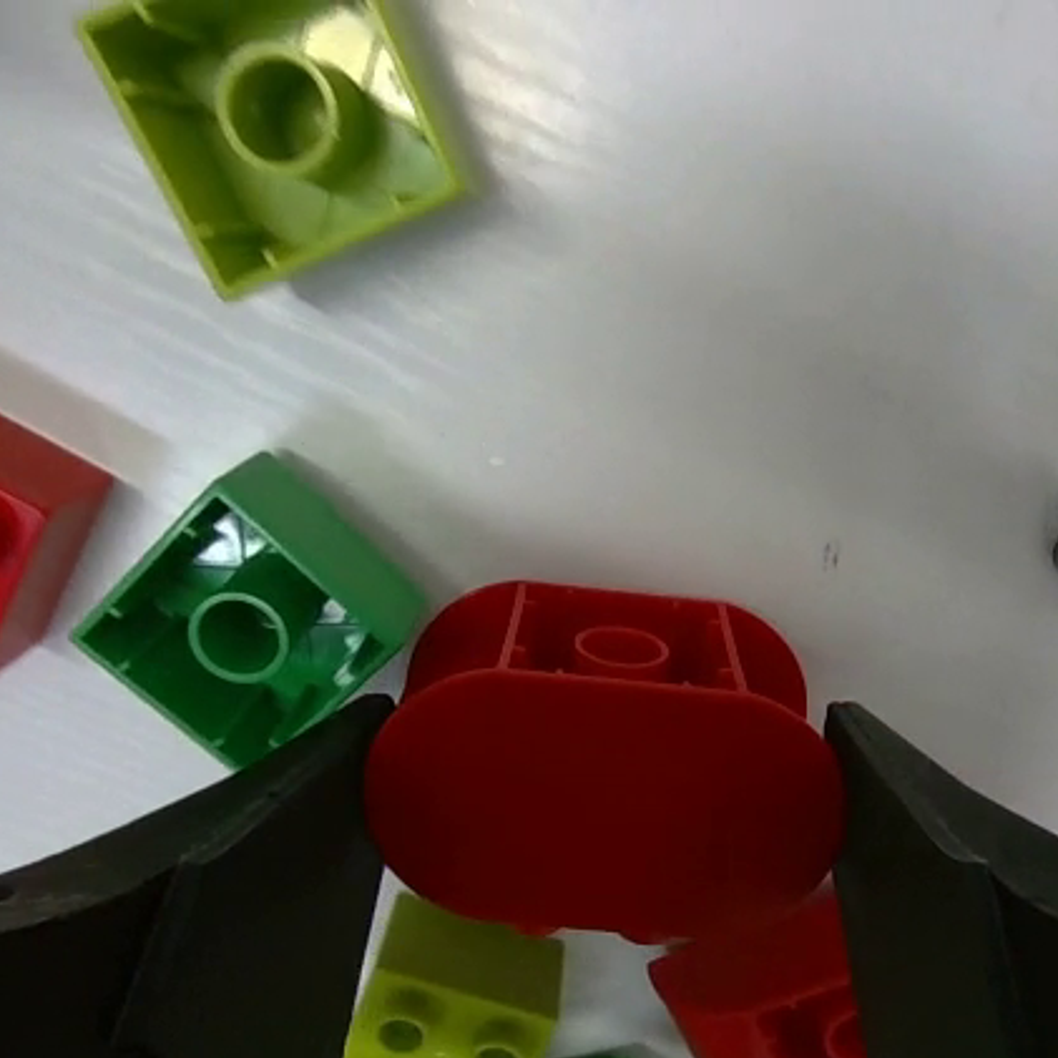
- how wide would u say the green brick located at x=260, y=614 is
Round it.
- 4 centimetres
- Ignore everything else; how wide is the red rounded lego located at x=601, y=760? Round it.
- 6 centimetres
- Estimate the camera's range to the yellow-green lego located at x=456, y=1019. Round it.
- 16 centimetres
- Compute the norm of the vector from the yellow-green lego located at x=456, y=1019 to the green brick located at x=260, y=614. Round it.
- 7 centimetres
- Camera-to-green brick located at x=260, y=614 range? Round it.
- 14 centimetres
